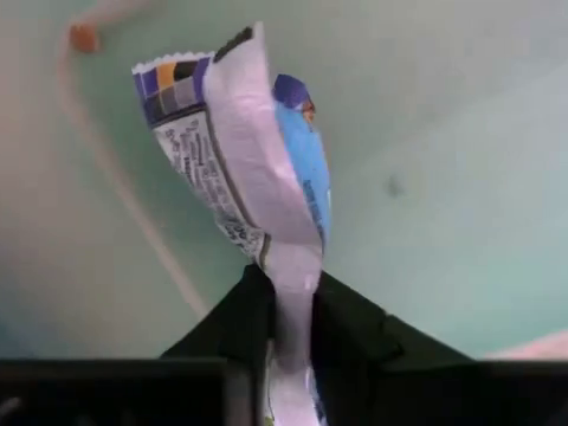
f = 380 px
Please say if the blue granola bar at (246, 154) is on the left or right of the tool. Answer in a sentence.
The blue granola bar at (246, 154) lies to the gripper's left.

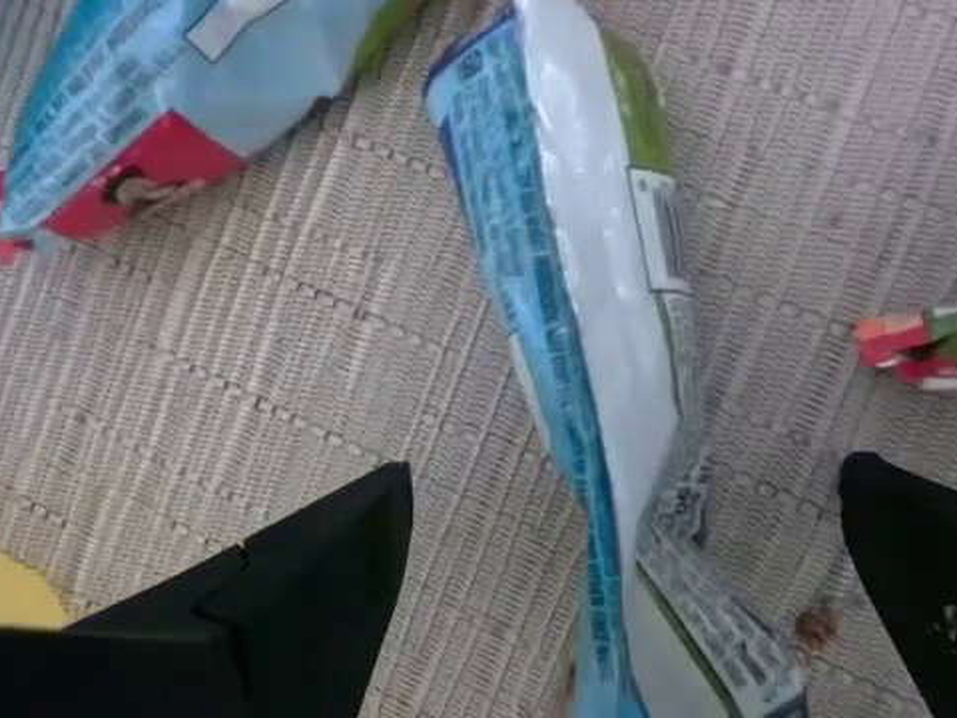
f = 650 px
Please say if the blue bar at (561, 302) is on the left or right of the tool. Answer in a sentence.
The blue bar at (561, 302) lies to the gripper's left.

